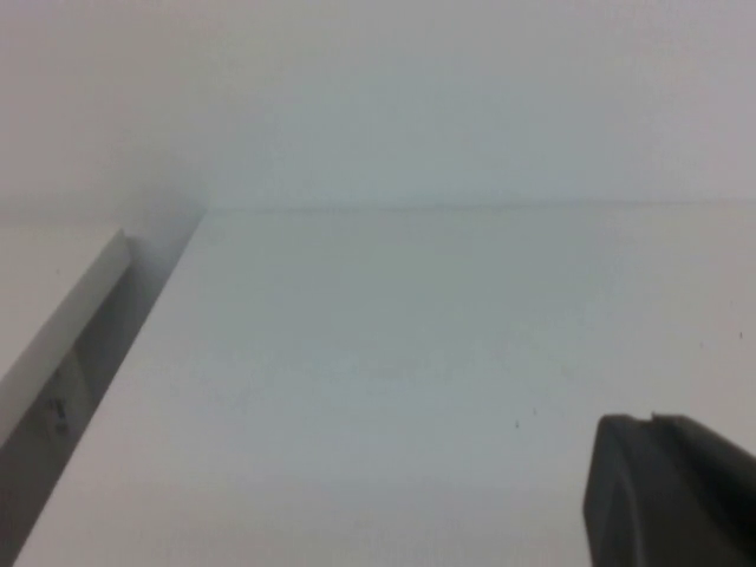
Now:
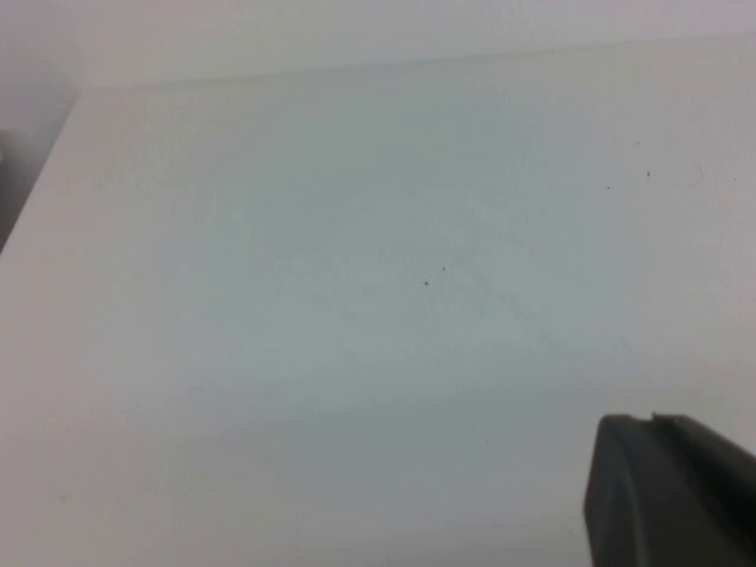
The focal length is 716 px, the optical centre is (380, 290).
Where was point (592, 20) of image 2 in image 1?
[700, 187]
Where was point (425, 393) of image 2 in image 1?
[528, 546]
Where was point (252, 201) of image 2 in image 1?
[366, 333]
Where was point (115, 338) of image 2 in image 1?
[234, 453]
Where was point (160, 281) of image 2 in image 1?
[278, 402]
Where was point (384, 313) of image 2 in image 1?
[488, 457]
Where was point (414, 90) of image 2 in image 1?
[522, 239]
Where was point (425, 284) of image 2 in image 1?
[530, 432]
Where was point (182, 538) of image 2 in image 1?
out of view
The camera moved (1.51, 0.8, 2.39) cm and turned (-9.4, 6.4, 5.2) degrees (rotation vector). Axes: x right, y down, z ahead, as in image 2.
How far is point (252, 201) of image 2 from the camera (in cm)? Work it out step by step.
In image 1: (366, 333)
Lens distortion: small
Corrected for the turn = (366, 333) rotated by (9.4, -6.4, -5.2) degrees = (284, 220)
Shift in x = 284 - 252 = 32 px
Pixels from centre = 284 - 380 = -96 px
Depth = (focal length * move right - pixels from centre * move ahead) / shift = (716 * 1.51 - (-96) * 2.39) / 32 = (1081.16 - (-229.44)) / 32 = 1310.6 / 32 = 41.0 cm
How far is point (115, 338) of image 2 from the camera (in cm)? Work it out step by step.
In image 1: (234, 453)
Lens distortion: small
Corrected for the turn = (234, 453) rotated by (9.4, -6.4, -5.2) degrees = (163, 352)
Shift in x = 163 - 115 = 48 px
Pixels from centre = 163 - 380 = -217 px
Depth = (focal length * move right - pixels from centre * move ahead) / shift = (716 * 1.51 - (-217) * 2.39) / 48 = (1081.16 - (-518.63)) / 48 = 1599.79 / 48 = 33.3 cm
